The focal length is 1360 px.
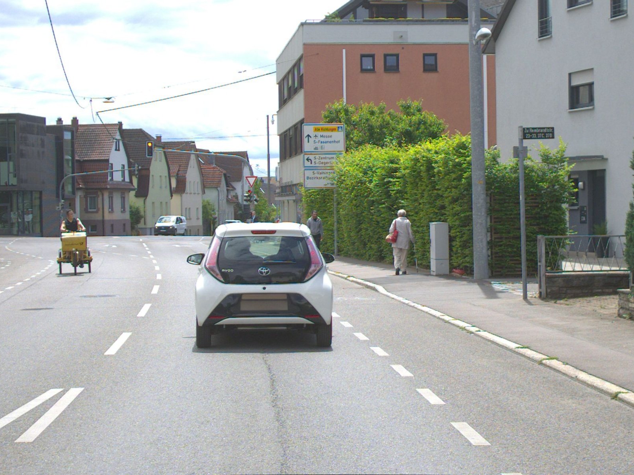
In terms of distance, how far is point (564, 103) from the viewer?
1552 inches

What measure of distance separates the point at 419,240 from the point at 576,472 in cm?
2446

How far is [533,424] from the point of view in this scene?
1011 centimetres

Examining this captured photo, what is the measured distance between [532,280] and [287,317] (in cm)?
1436

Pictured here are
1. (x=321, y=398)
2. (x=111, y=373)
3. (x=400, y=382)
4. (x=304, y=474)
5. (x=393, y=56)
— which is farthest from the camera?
(x=393, y=56)

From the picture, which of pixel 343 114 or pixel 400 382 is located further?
pixel 343 114

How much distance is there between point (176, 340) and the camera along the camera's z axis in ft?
57.1

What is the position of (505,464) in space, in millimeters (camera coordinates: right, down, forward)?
(1173, 1401, 8424)

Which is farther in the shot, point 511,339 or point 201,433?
point 511,339

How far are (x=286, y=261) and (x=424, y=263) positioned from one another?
20.7 metres

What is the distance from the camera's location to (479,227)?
29818mm

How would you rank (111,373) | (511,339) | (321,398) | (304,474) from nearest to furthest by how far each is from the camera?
(304,474) → (321,398) → (111,373) → (511,339)

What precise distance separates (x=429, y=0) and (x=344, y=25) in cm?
530

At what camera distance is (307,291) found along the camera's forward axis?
1521 centimetres

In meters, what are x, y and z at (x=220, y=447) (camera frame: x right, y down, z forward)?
(-0.65, 1.40, 9.11)

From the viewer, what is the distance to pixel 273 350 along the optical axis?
15876mm

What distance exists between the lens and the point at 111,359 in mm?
14813

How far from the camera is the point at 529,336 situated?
1707 cm

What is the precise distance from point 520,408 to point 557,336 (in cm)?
617

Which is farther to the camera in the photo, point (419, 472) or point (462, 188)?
point (462, 188)

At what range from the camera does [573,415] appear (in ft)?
34.5

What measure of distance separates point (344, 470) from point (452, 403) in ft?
10.6

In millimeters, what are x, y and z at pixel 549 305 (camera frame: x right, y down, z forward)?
(3818, 1117, 22282)
